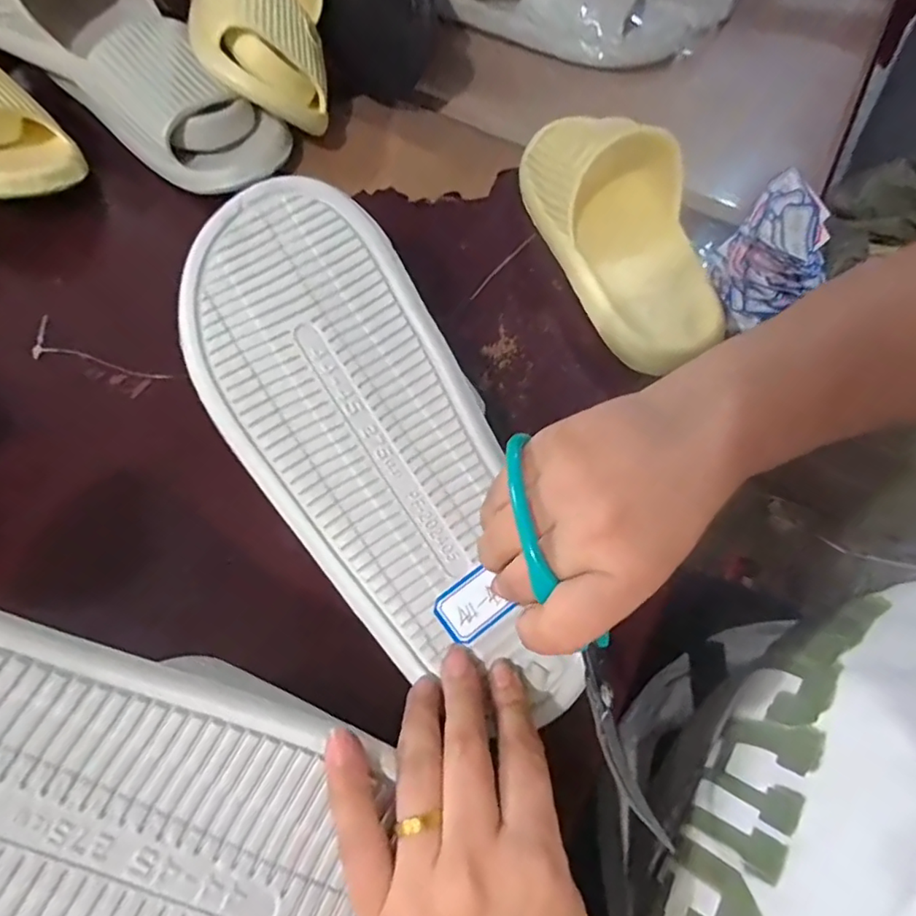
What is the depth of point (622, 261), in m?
0.366
